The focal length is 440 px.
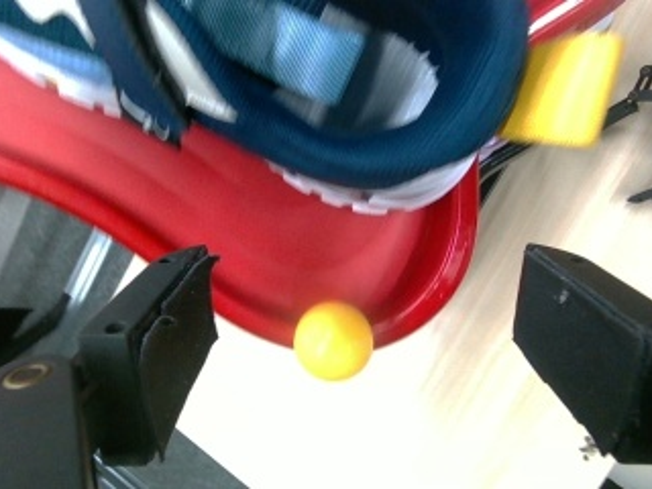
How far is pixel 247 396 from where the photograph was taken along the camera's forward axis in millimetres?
547

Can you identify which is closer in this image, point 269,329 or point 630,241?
point 269,329

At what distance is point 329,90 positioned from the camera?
0.445 feet

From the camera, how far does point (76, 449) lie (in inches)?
1.98

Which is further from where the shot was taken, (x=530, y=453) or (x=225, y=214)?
(x=530, y=453)

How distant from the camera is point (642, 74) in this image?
16.03 inches

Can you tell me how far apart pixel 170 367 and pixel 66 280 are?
152.5 centimetres

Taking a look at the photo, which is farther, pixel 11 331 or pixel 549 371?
pixel 11 331

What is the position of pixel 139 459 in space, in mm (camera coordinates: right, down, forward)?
(-30, 34, 70)

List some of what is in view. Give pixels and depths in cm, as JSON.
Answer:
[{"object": "navy sneaker", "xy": [329, 92], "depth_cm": 13.6}, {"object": "yellow ball", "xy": [333, 339], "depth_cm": 16.8}, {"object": "table", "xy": [459, 406], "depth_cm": 48.3}]

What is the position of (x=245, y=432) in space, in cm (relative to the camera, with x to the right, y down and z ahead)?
(-10.0, 23.3, 54.5)

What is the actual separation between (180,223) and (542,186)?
410 millimetres

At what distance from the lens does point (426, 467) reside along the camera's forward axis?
0.489 meters

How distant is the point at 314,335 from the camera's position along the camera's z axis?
0.169 metres

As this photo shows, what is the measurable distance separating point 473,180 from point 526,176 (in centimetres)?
32.3

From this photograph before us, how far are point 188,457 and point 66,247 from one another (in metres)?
0.749

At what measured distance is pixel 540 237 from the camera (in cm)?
46.9

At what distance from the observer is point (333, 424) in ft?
1.699
